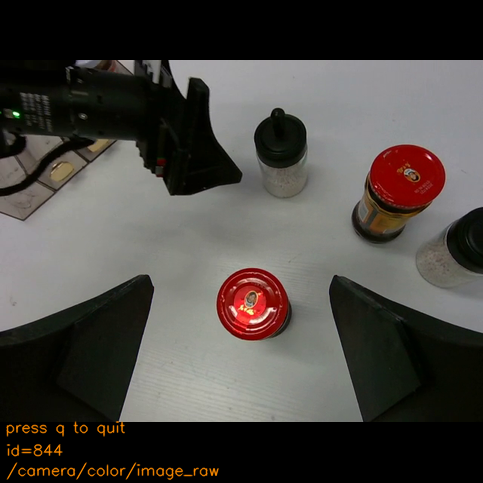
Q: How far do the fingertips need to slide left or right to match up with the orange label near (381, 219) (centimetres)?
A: 15 centimetres to the right to line up with the orange label near (381, 219).
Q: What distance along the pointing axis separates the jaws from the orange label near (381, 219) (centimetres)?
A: 15 centimetres more.
